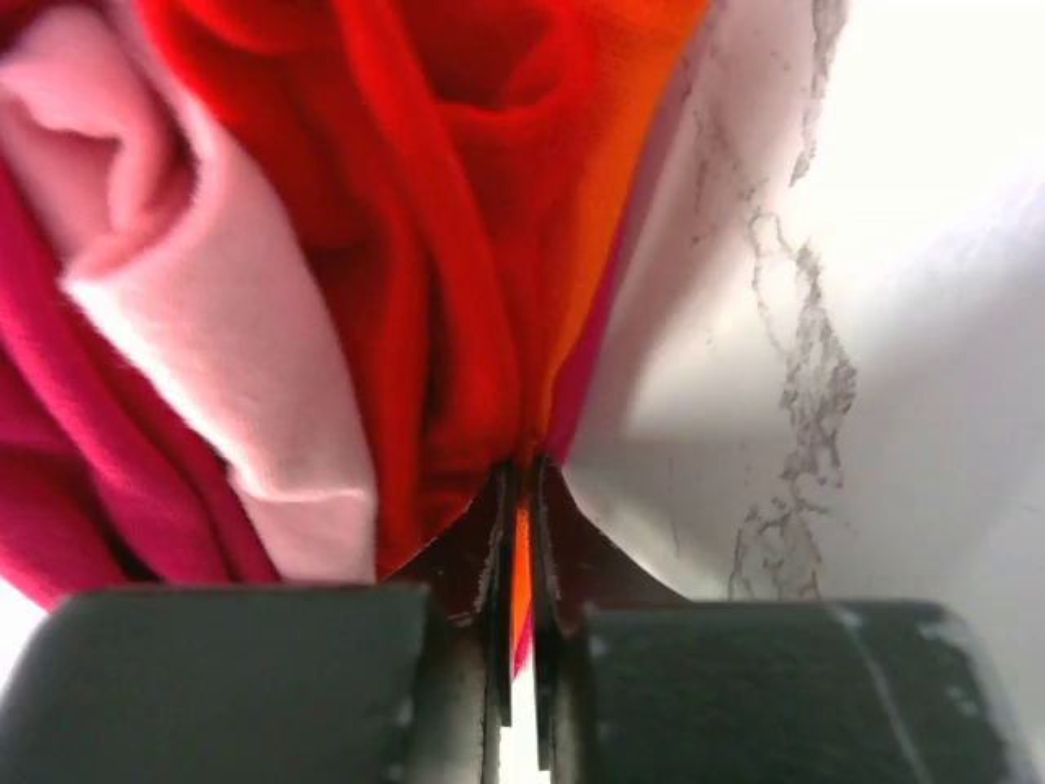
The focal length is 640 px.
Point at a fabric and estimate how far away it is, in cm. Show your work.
Position in the image: (168, 227)
Endpoints: (127, 357), (292, 232)
Size in pixels = sqrt((292 - 127)^2 + (357 - 232)^2) = 207 px
Real size ≈ 2.7 cm
Distance = focal length * real size / size in pixels = 640 * 2.7 / 207 = 8.3 cm
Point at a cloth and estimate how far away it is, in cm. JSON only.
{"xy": [415, 129], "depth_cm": 9.3}
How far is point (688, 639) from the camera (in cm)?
3.3
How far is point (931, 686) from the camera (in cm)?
3.1
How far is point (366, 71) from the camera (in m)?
0.089
